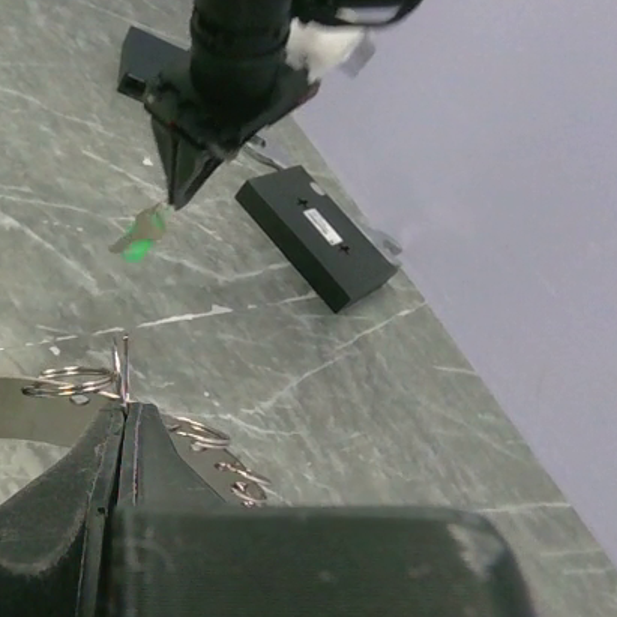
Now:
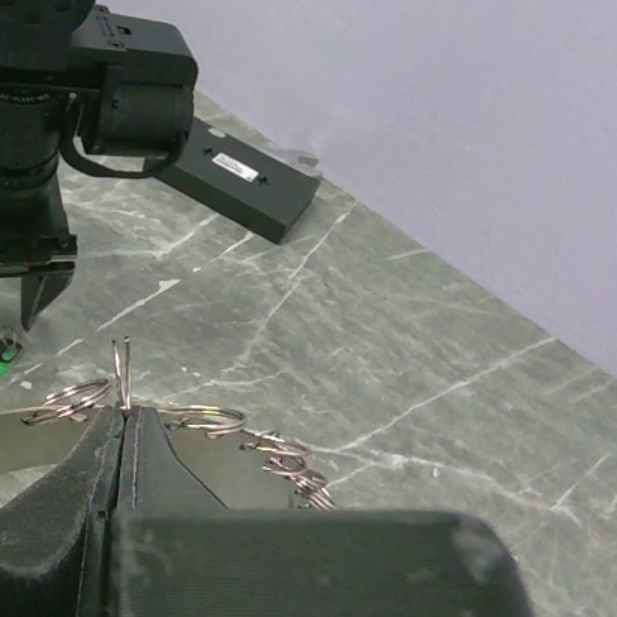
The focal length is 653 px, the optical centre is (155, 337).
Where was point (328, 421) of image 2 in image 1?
[323, 495]
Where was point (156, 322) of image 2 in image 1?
[196, 340]
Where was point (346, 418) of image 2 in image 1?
[341, 500]
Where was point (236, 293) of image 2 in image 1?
[280, 343]
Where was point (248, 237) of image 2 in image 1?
[310, 296]
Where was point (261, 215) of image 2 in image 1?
[331, 279]
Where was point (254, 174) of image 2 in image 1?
[338, 240]
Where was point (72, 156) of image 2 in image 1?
moved
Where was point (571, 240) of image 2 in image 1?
out of view
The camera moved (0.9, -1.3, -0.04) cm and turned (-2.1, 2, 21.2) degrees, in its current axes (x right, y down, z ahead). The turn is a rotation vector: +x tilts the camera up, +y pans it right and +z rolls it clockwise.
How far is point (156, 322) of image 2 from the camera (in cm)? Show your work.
Same point in image 1: (196, 340)
Lens distortion: small
Corrected for the turn = (196, 340) rotated by (2.1, -2, -21.2) degrees = (168, 306)
Disparity in y = 306 − 322 = -16 px
Pixels from centre = 306 − 337 = -31 px
Depth = (focal length × move down − pixels from centre × move ahead) / disparity = (653 × (-1.3) − (-31) × (-0.04)) / (-16) = (-848.9 − 1.24) / (-16) = -850.14 / (-16) = 53.1 cm
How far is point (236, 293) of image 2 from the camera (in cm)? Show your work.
Same point in image 1: (280, 343)
Lens distortion: small
Corrected for the turn = (280, 343) rotated by (2.1, -2, -21.2) degrees = (247, 278)
Disparity in y = 278 − 293 = -15 px
Pixels from centre = 278 − 337 = -59 px
Depth = (focal length × move down − pixels from centre × move ahead) / disparity = (653 × (-1.3) − (-59) × (-0.04)) / (-15) = (-848.9 − 2.36) / (-15) = -851.26 / (-15) = 56.8 cm
